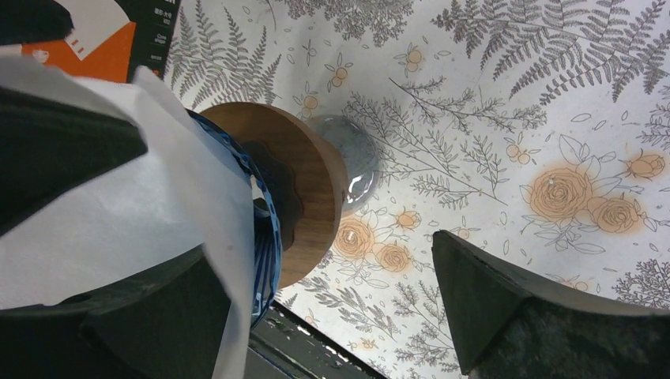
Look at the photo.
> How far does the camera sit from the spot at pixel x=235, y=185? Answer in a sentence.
Seen from the camera, the spot at pixel x=235, y=185 lies at a depth of 12.6 cm.
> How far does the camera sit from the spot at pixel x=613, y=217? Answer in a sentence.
Seen from the camera, the spot at pixel x=613, y=217 lies at a depth of 25.2 cm.
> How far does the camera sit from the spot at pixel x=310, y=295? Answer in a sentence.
Seen from the camera, the spot at pixel x=310, y=295 lies at a depth of 34.4 cm.
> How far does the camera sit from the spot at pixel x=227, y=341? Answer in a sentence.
Seen from the camera, the spot at pixel x=227, y=341 lies at a depth of 12.5 cm.
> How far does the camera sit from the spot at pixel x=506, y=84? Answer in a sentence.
Seen from the camera, the spot at pixel x=506, y=84 lies at a depth of 25.3 cm.
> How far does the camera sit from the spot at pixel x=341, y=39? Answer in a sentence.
Seen from the camera, the spot at pixel x=341, y=39 lies at a depth of 28.1 cm.
